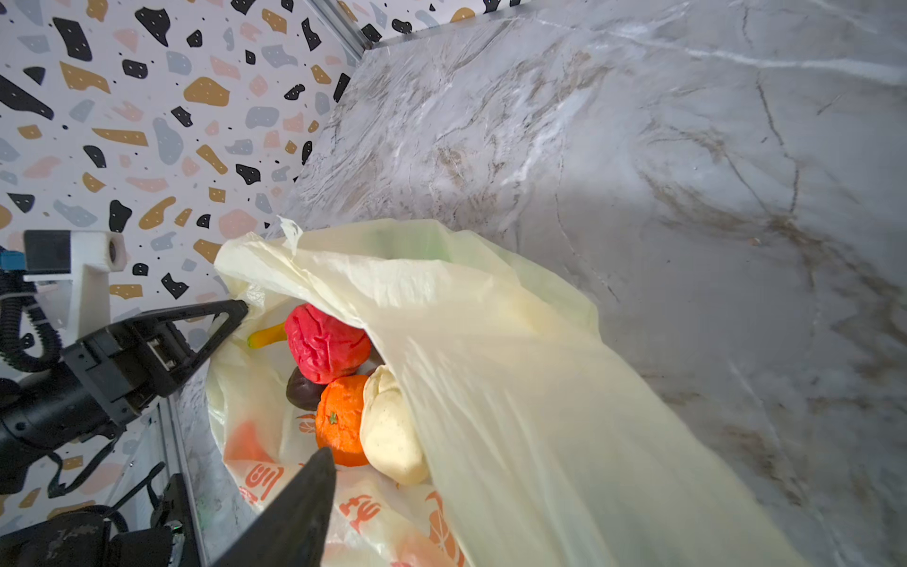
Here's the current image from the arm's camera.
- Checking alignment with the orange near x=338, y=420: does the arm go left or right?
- Left
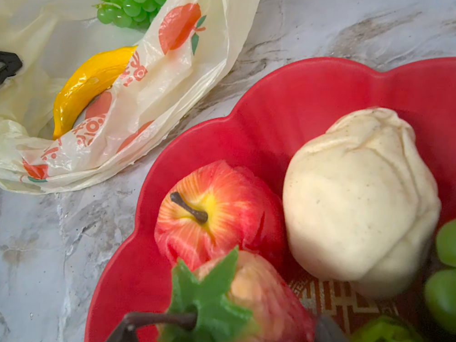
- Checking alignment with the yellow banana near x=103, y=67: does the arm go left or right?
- Left
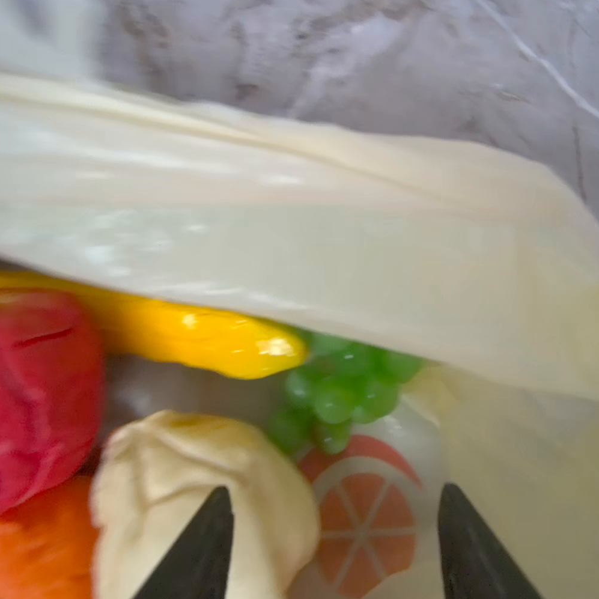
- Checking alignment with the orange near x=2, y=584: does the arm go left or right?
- Left
